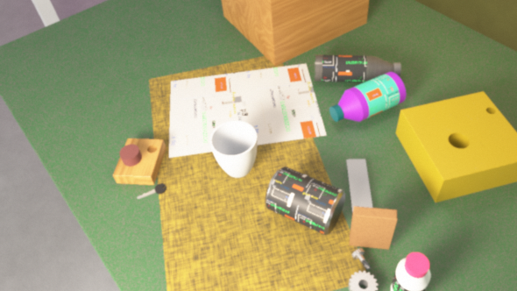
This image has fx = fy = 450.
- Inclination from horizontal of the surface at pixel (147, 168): 1 deg
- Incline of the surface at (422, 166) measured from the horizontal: 90 deg
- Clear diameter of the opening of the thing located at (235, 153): 7cm
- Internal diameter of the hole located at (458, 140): 3cm
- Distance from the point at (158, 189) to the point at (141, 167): 5cm
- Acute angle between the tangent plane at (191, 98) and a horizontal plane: 0 deg
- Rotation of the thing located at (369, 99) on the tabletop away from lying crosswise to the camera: 26 deg
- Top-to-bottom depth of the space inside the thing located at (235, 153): 8cm
